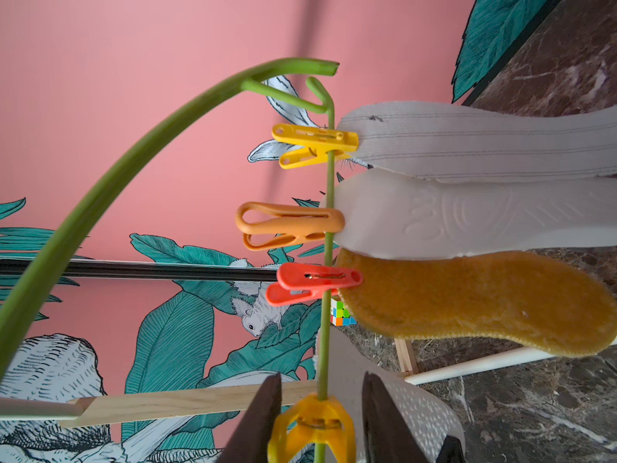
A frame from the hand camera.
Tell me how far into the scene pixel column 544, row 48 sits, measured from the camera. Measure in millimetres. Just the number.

273

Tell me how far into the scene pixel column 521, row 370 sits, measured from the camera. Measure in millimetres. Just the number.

264

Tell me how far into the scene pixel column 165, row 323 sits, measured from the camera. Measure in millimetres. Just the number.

740

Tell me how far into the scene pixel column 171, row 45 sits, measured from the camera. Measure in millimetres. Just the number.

329

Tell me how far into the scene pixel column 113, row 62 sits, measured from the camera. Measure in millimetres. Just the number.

342

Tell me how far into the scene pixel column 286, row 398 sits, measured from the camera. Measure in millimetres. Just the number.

346

